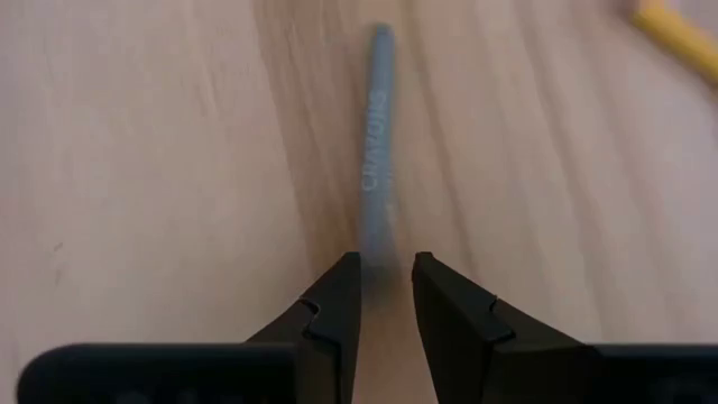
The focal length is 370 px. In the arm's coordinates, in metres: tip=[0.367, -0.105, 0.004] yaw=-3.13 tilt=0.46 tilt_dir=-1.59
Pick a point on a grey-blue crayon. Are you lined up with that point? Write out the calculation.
Grey-blue crayon: pixel (375, 236)
Where the gripper would land: (388, 264)
Offset right in the image ~ -0.004 m
Offset up in the image ~ 0.009 m
Image right, in the arm's axes = (cos(yaw), sin(yaw)) = (cos(-3.13), sin(-3.13)) = (-1.000, -0.012)
Image up, in the arm's axes = (-sin(yaw), cos(yaw)) = (0.012, -1.000)
Move = offset right * image right + offset up * image up = -0.004 * (-1.000, -0.012) + 0.009 * (0.012, -1.000) = (0.004, -0.009) m
Goal = tip + move = (0.367, -0.105) + (0.004, -0.009) = (0.371, -0.114) m
Length of the move = sqrt(0.004**2 + (-0.009)**2) = 0.010 m
Lined up (within 0.02 m)? 0.010 < 0.02, so yes
